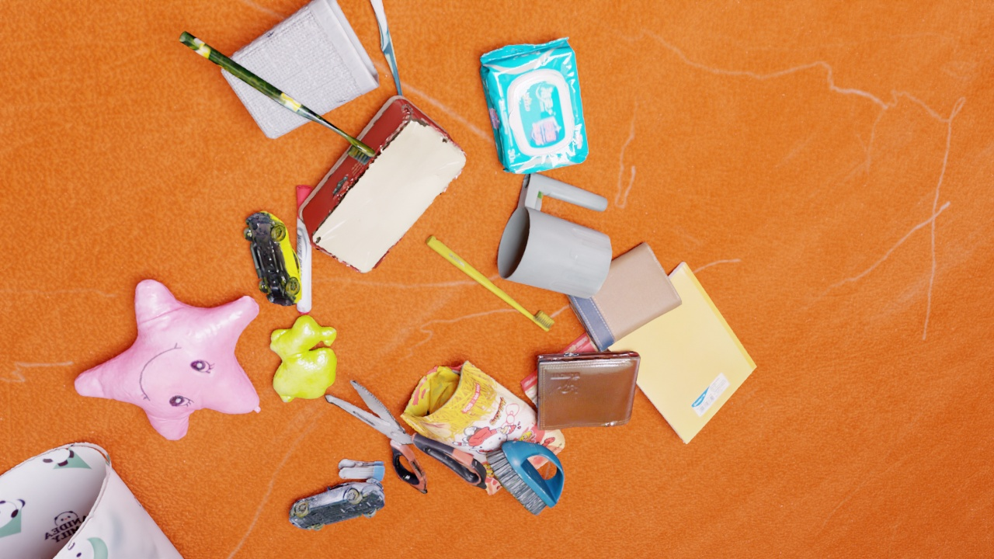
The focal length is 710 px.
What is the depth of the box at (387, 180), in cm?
71.6
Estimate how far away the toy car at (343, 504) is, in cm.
89.0
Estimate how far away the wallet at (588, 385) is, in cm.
86.2
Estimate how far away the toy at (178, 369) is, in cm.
76.0
